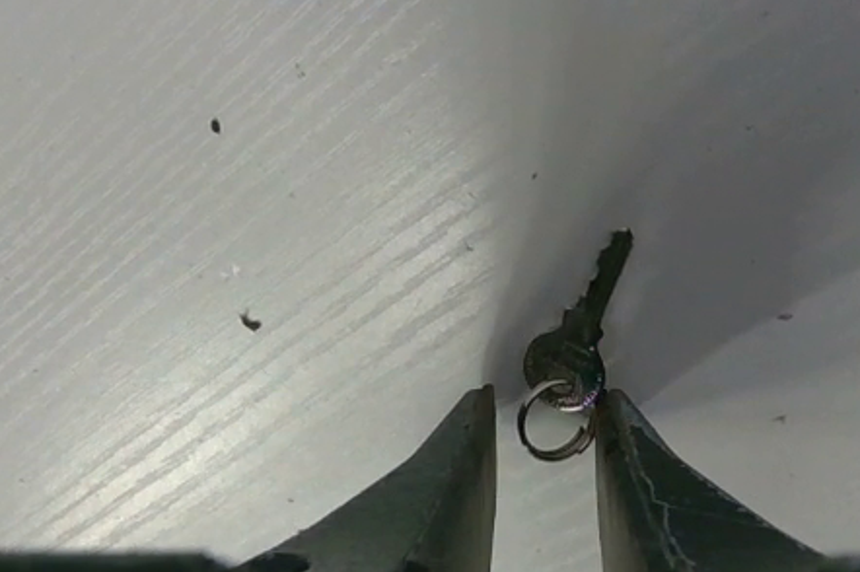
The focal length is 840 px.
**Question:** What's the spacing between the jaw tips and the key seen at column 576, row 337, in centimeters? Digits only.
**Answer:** 1.4

